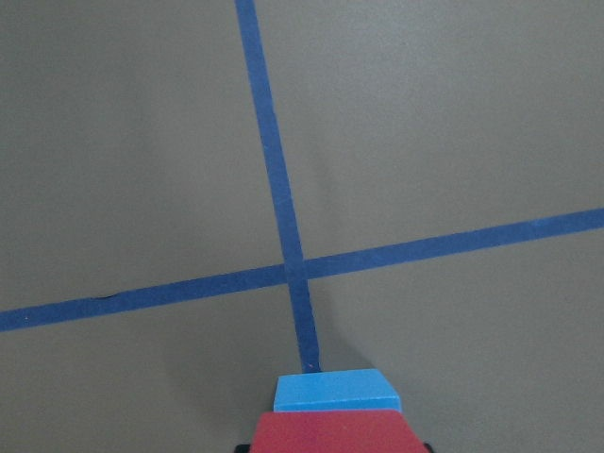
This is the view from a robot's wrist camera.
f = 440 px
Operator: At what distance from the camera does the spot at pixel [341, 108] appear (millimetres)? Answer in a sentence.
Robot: In this image, the depth of the spot at pixel [341, 108] is roughly 225 mm.
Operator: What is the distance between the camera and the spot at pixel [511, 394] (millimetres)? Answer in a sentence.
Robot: The image puts the spot at pixel [511, 394] at a depth of 213 mm.
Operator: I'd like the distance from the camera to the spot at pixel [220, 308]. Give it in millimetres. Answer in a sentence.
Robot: The camera depth at the spot at pixel [220, 308] is 218 mm.
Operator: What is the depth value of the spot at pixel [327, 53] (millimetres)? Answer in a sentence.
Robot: The estimated depth of the spot at pixel [327, 53] from the camera is 228 mm.
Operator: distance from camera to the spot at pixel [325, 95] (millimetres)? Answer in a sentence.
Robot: The spot at pixel [325, 95] is at a depth of 226 mm.
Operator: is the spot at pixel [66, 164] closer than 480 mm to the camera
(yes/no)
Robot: Yes.
